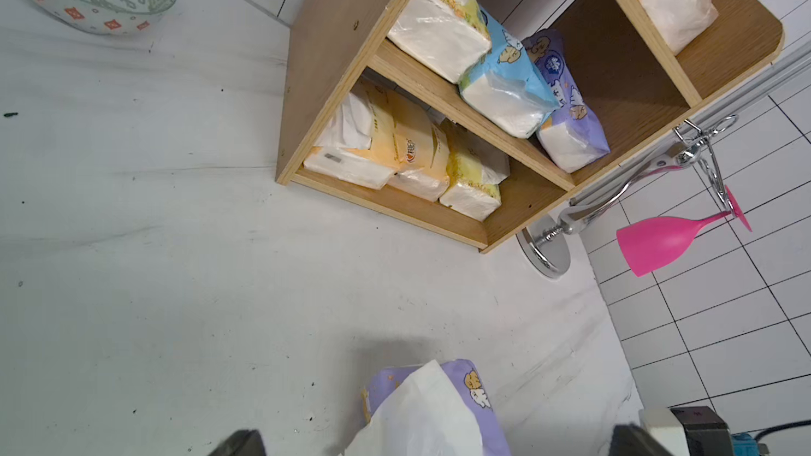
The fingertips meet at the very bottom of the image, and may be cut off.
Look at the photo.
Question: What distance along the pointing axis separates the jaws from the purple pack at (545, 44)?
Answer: 0.404m

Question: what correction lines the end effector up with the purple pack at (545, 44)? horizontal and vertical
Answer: Right by 0.137m / up by 0.079m

